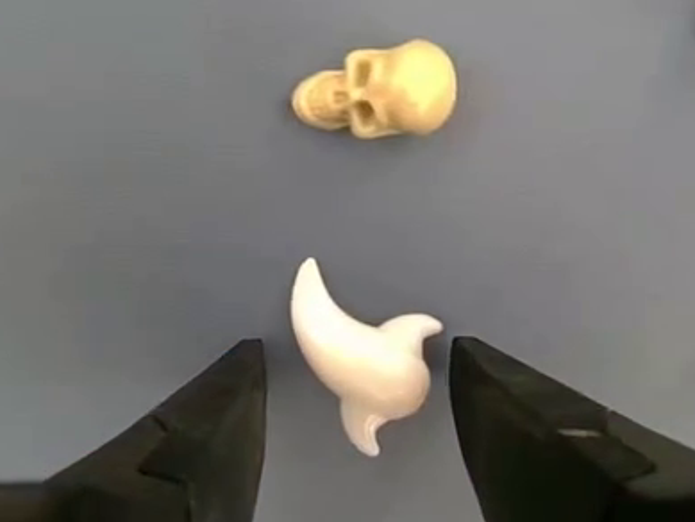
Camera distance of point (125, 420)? ~0.106 m.
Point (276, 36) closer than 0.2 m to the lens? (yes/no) Yes.
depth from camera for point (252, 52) ~0.095 m.
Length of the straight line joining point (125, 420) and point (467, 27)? ~0.092 m.
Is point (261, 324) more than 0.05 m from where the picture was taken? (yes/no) Yes.
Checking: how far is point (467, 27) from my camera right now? ~0.099 m.
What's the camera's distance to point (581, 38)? ~0.102 m.
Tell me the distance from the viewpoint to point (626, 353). ~0.116 m.
